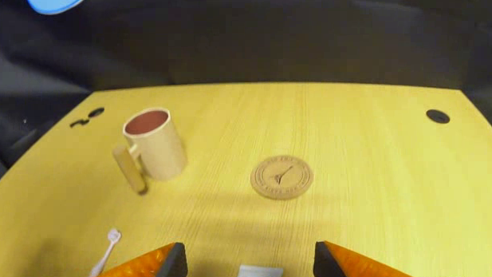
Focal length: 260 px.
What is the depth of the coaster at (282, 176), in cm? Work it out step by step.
Real span: about 9.1 cm
Opposite edges: (250, 177), (312, 177)
Apparent span = 312 - 250 = 62 px
Depth = focal length * real span / apparent span = 260 * 9.1 / 62 = 38.2 cm
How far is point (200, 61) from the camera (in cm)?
59.4
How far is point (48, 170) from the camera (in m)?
0.453
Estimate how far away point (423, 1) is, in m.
0.358
